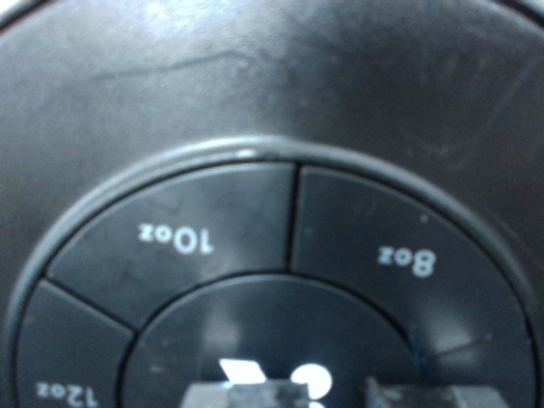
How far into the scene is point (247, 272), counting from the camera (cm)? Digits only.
6.0

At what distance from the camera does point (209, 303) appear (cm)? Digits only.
6.2

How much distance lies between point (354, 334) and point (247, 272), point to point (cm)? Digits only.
1.5

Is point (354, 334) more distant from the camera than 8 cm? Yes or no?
no

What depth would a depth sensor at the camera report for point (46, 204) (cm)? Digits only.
5.9

